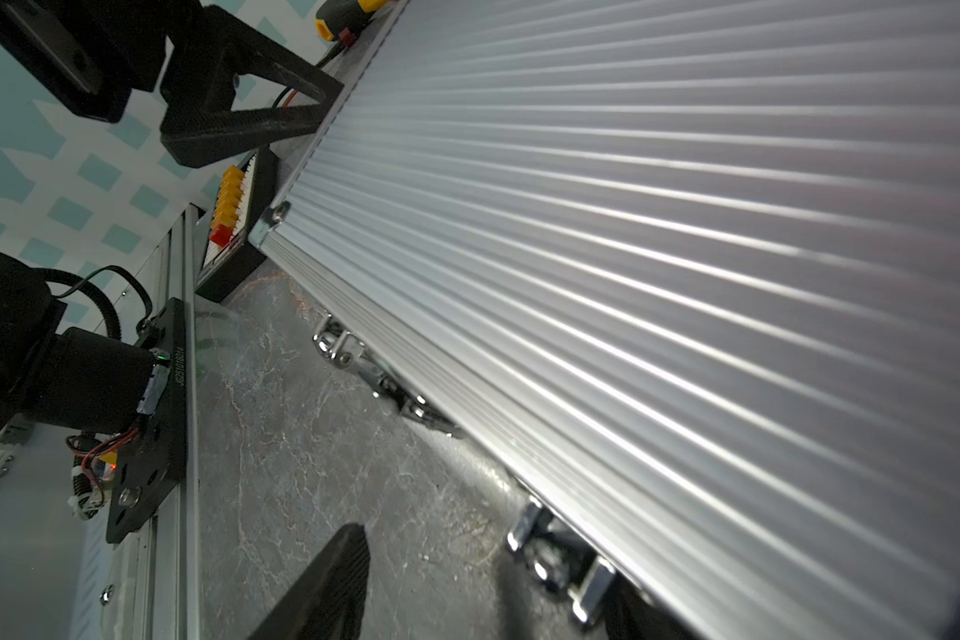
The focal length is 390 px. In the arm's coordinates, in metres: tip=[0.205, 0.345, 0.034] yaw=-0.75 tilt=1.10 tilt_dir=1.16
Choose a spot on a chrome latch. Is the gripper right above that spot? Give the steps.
Chrome latch: at (560, 567)
Going straight down, the gripper lands at: (520, 558)
Offset right in the image ≈ 0.012 m
Offset up in the image ≈ -0.003 m
Image right, in the arm's axes = (cos(yaw), sin(yaw)) = (cos(-0.75), sin(-0.75)) = (0.732, -0.682)
Image up, in the arm's axes = (-sin(yaw), cos(yaw)) = (0.682, 0.732)
Move = offset right × image right + offset up × image up = 0.012 × (0.732, -0.682) + (-0.003) × (0.682, 0.732) = (0.007, -0.010) m
Goal = tip + move = (0.205, 0.345) + (0.007, -0.010) = (0.212, 0.335) m
Length of the move = √(0.007² + (-0.010)²) = 0.012 m
Lined up (within 0.02 m)? 0.012 < 0.02, so yes
